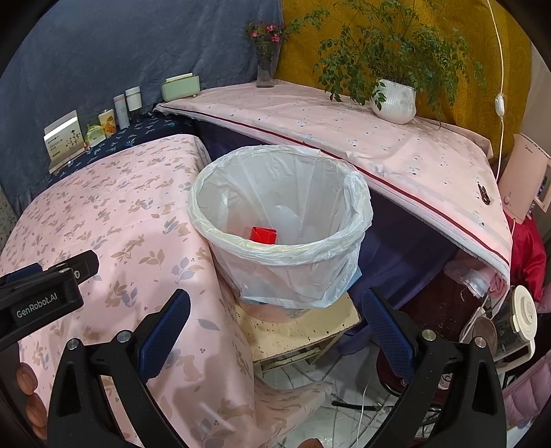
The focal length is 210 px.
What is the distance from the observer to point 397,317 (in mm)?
75

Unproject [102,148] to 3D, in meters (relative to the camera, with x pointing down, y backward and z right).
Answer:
(-0.346, -0.612, -0.724)

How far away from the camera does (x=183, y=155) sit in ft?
1.255

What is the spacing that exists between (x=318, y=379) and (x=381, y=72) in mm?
1163

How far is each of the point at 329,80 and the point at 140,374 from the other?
2.542ft

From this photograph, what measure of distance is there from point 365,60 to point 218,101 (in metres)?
0.552

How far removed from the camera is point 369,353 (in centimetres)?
77.0

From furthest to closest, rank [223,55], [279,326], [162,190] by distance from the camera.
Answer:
1. [223,55]
2. [279,326]
3. [162,190]

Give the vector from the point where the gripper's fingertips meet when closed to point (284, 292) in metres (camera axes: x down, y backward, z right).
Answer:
(0.037, -0.121, 0.008)

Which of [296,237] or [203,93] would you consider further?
[203,93]

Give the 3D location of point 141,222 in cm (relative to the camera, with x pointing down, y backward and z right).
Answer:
(-1.3, -25.2, -18.7)

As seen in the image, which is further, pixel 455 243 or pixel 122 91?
pixel 122 91

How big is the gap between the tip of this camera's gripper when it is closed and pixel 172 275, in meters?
0.125

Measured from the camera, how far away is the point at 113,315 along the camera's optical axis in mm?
156

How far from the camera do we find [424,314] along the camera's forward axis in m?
0.422

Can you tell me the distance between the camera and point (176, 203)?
0.894ft

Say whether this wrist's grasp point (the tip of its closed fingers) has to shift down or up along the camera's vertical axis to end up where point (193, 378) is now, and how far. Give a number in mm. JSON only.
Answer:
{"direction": "down", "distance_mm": 77}

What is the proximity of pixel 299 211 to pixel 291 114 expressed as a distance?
26.3 cm

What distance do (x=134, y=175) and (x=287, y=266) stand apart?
35.7 centimetres

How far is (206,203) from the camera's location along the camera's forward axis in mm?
303

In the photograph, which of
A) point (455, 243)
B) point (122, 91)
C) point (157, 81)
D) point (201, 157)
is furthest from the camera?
point (157, 81)

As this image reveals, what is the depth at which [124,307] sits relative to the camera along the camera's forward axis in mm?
164

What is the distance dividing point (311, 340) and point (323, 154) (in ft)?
1.136

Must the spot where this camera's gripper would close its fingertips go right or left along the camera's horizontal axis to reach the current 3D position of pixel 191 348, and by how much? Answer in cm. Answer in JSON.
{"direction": "left", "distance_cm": 7.0}

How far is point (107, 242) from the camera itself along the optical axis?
22.3cm

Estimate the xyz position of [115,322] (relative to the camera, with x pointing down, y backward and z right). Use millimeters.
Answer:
(89, -151, -159)

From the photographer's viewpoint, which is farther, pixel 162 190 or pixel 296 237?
pixel 296 237
